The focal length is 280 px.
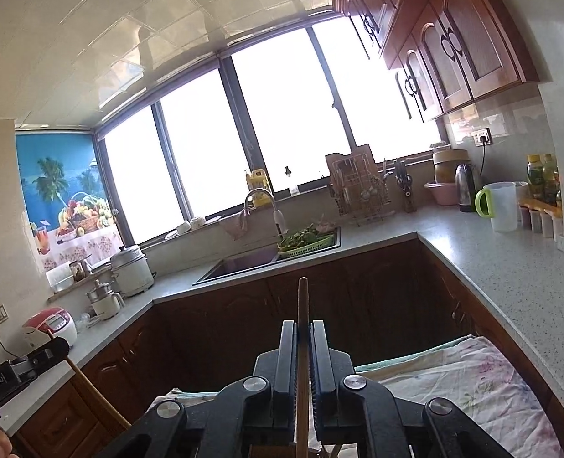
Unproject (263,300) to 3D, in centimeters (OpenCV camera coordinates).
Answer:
(-9.1, 33.9, 131.6)

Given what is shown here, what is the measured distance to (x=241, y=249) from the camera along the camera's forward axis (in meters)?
1.876

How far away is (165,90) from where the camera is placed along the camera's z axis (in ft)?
6.347

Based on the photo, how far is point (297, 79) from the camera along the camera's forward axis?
178.9 centimetres

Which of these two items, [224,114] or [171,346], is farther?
[224,114]

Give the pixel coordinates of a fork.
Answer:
[330,455]

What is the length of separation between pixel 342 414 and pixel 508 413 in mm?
421

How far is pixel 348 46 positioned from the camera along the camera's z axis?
1.661m

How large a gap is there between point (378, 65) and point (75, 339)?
2437mm

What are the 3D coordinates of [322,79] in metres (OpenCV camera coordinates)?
(0.265, -1.053, 1.756)

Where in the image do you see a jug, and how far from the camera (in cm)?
[498,205], 74.1 cm

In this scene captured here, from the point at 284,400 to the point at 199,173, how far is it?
215.6 cm

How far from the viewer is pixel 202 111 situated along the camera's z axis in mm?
1971

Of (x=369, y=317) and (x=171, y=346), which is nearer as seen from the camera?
(x=369, y=317)

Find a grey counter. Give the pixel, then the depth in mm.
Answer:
(535, 289), 411 mm

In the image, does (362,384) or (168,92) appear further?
(168,92)

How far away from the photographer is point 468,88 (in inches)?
28.15

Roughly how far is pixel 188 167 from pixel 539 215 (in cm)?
217.1

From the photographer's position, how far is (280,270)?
1263 millimetres

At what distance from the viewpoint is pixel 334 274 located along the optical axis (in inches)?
47.99
